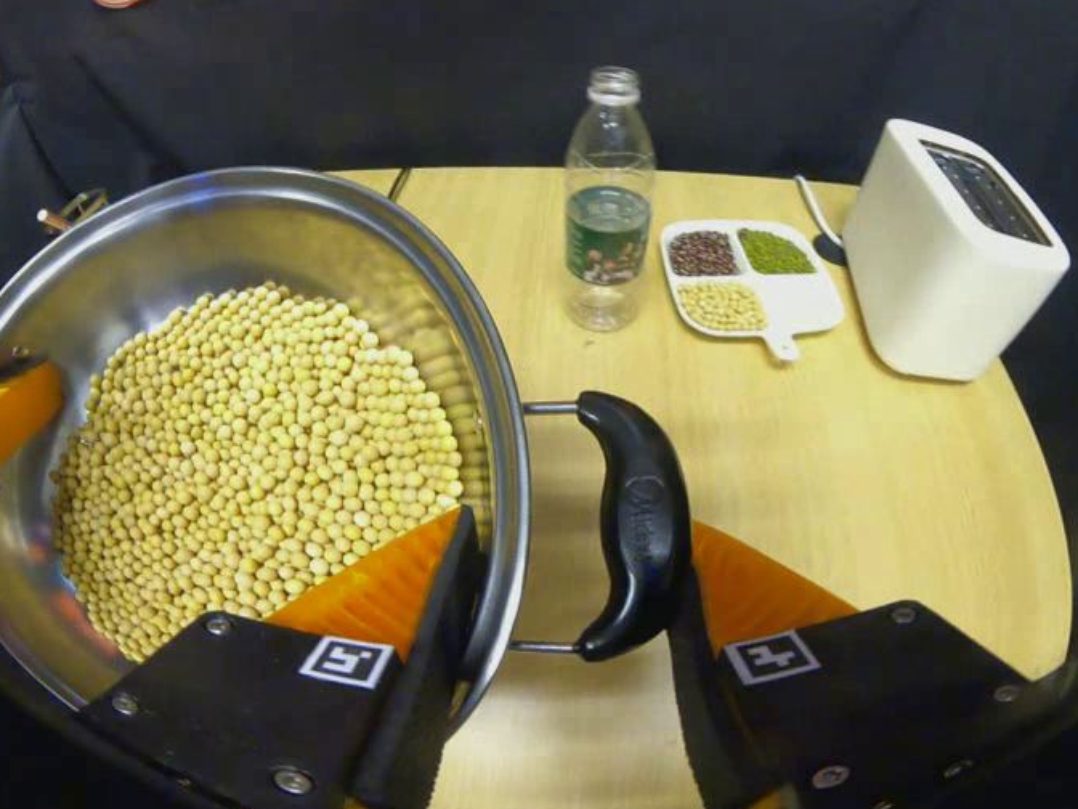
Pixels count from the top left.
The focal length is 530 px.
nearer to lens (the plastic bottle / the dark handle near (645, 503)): The dark handle.
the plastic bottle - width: 5.2cm.
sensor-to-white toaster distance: 26.7cm.
